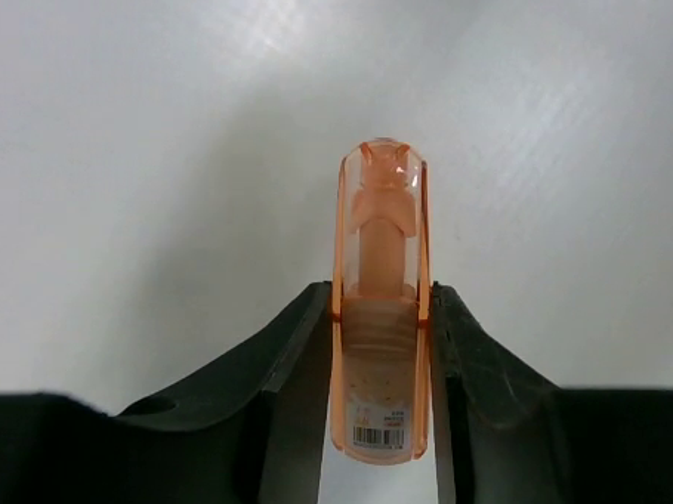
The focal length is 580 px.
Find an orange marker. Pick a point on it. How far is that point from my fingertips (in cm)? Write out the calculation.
Where the fingertips would meet: at (377, 297), depth ≈ 14.9 cm
Orange marker: at (379, 387), depth ≈ 13.4 cm
Ahead = object depth − fingertip depth = 13.4 − 14.9 = -1.5 cm
Right of the fingertips ≈ 0.1 cm
Down from the fingertips ≈ 1.9 cm
Total distance = √(ahead² + right² + down²) = √((-1.5)² + 0.1² + 1.9²) = 2.4 cm
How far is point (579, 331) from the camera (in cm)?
23.0
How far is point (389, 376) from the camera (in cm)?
13.5
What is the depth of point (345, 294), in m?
0.14
